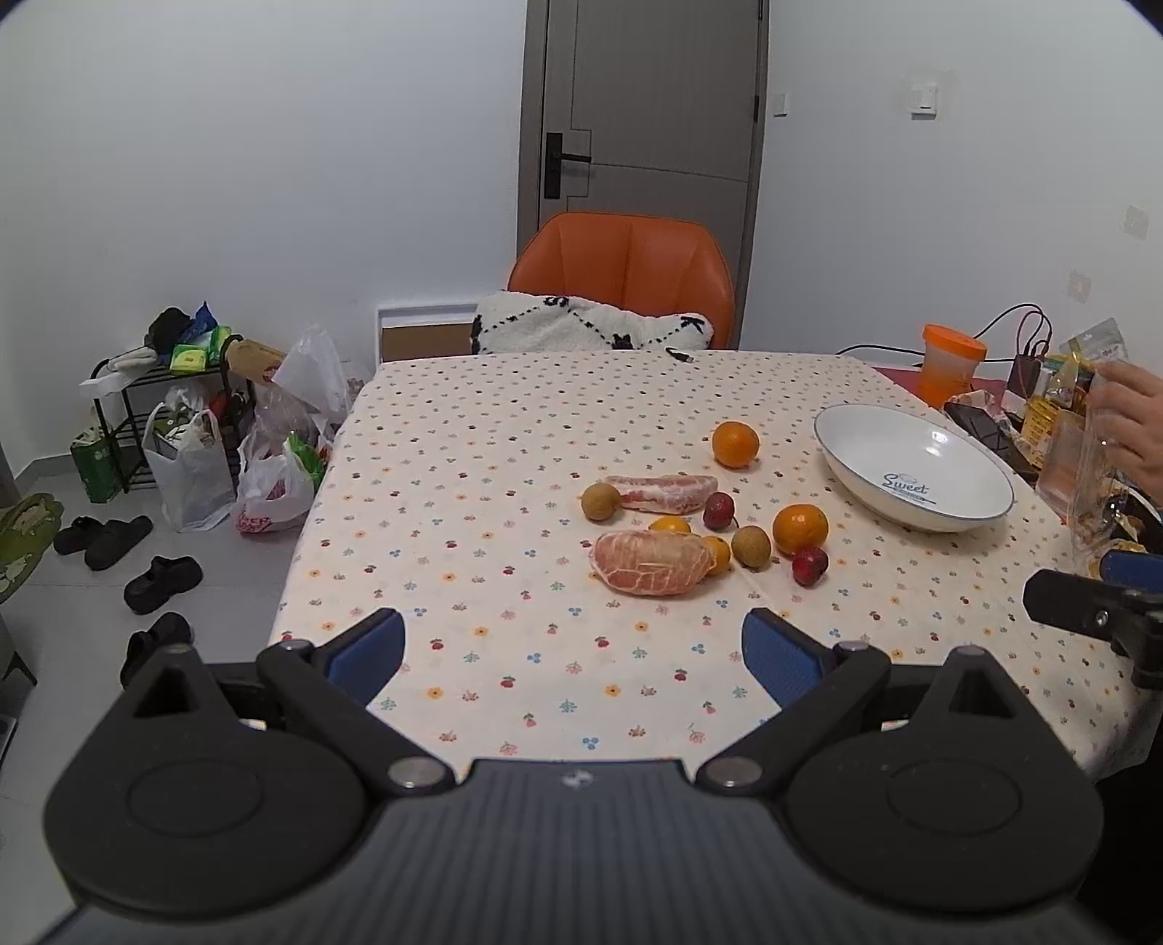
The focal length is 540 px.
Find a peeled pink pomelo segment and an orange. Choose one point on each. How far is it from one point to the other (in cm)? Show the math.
Peeled pink pomelo segment: pixel (636, 563), depth ≈ 31.1 cm
Orange: pixel (733, 441), depth ≈ 43.7 cm
Gap across the image ≈ 12.5 cm
Depth gap = 43.7 - 31.1 = 12.6 cm
Total distance = √(gap across the image² + depth gap²) = √(12.5² + 12.6²) = 17.7 cm
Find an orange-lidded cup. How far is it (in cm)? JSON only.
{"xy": [954, 355], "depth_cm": 58.8}
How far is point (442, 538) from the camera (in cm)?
35.4
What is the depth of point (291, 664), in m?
0.083
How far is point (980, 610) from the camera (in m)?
0.300
